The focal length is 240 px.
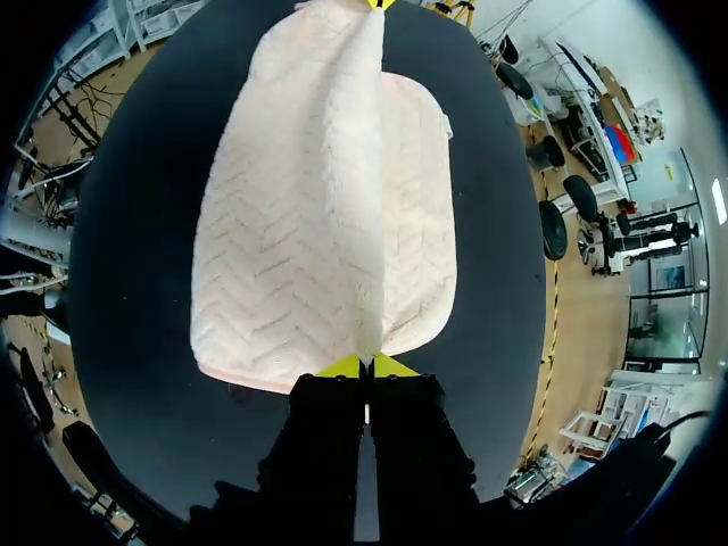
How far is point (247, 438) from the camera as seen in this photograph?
0.555 ft

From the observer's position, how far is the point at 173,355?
159 millimetres

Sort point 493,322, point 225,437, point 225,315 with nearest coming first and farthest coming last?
1. point 225,315
2. point 225,437
3. point 493,322

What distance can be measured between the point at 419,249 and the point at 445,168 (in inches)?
4.13

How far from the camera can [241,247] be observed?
0.479ft

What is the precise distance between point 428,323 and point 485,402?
14.9 centimetres

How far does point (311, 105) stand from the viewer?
6.29 inches

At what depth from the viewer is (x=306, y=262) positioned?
141 millimetres

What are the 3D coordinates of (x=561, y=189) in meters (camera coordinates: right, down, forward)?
(1.486, -0.632, 1.336)

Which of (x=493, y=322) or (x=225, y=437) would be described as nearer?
(x=225, y=437)

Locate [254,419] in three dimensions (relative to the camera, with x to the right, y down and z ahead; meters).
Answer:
(-0.109, 0.140, 0.175)

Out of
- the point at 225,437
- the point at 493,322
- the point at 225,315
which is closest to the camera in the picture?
the point at 225,315

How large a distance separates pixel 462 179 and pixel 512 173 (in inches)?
4.51

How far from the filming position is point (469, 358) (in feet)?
0.795

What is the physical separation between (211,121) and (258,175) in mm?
144

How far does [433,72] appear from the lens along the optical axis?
0.916 ft

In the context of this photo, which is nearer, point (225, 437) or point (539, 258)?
point (225, 437)

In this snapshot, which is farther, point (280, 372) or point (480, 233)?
point (480, 233)

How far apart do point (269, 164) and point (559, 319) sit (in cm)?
188.1

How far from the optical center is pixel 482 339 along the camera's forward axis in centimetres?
25.0

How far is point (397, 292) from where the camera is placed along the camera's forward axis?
0.213 m

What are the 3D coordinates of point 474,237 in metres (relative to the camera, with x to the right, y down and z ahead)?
(0.123, -0.039, 0.259)

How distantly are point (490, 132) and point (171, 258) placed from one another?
44.9 cm
